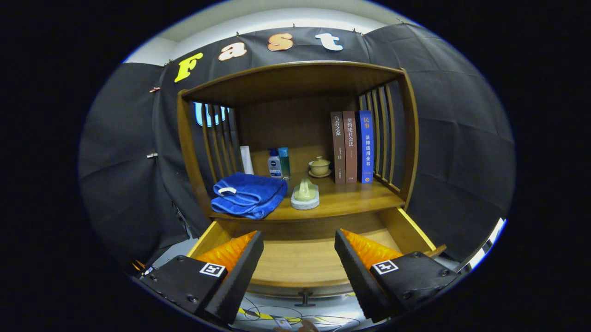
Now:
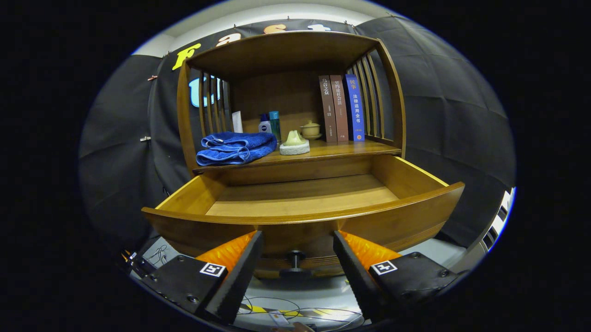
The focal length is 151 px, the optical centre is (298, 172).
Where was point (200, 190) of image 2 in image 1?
[218, 233]
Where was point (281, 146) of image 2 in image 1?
[293, 200]
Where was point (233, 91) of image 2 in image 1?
[239, 118]
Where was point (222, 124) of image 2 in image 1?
[230, 158]
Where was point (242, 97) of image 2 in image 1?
[249, 125]
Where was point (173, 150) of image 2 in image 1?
[180, 167]
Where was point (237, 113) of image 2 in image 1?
[245, 148]
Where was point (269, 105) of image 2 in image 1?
[277, 135]
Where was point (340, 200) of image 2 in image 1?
hidden
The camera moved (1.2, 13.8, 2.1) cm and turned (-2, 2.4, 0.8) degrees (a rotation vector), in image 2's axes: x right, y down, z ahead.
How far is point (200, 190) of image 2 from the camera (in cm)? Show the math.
In image 1: (218, 233)
Lens distortion: too large to triangulate
Estimated depth ≈ 31.9 cm
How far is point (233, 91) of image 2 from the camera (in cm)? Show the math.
In image 1: (239, 118)
Lens distortion: too large to triangulate
Estimated depth ≈ 54.8 cm
